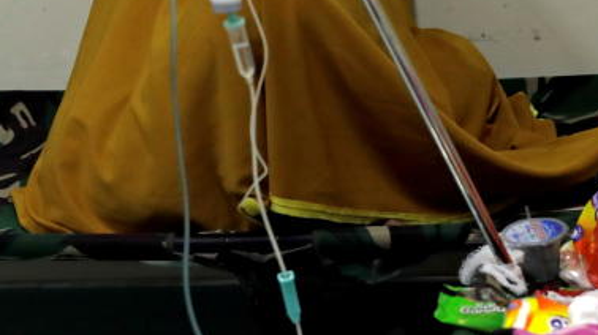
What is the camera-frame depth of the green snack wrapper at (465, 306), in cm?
194.7
